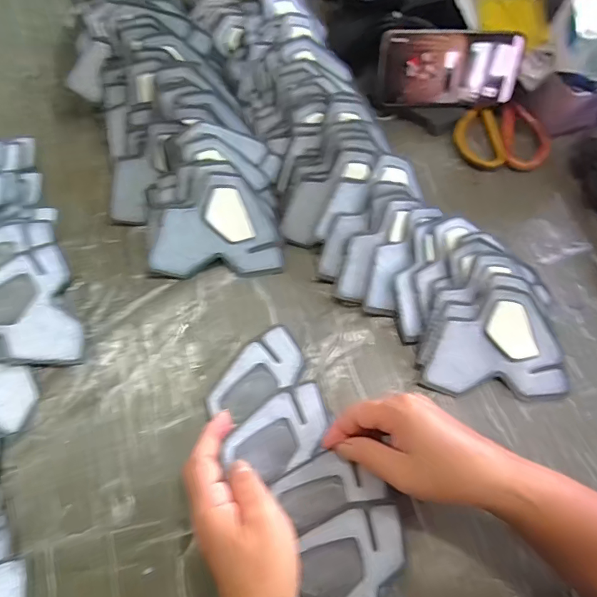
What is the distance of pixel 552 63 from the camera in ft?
1.558

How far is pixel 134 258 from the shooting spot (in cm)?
46.6

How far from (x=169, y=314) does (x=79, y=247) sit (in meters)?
0.121

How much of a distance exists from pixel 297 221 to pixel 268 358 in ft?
0.458

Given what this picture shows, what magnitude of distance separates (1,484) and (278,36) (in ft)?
1.647

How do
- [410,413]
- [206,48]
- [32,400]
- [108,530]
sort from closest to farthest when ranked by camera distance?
[410,413]
[108,530]
[32,400]
[206,48]

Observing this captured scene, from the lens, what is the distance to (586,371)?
42.6 centimetres

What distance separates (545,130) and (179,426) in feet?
1.651

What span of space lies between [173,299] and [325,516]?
238 millimetres

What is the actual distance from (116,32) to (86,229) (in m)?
0.202

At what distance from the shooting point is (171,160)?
451mm

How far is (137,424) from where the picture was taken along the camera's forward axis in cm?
39.5

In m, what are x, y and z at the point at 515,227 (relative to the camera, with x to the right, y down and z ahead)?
(0.237, -0.077, 0.501)

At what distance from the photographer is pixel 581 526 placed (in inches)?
11.29

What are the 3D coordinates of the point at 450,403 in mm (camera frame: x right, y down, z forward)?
(137, 94, 413)

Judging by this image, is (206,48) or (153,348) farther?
(206,48)

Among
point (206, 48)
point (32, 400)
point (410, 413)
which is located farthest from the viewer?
point (206, 48)

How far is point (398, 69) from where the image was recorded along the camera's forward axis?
0.507m

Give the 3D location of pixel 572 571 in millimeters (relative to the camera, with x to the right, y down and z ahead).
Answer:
(179, 178, 300)

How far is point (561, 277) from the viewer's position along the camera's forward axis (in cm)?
46.3

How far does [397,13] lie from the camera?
20.47 inches

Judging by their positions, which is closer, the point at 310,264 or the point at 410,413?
the point at 410,413

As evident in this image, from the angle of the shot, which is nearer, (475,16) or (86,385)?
(86,385)
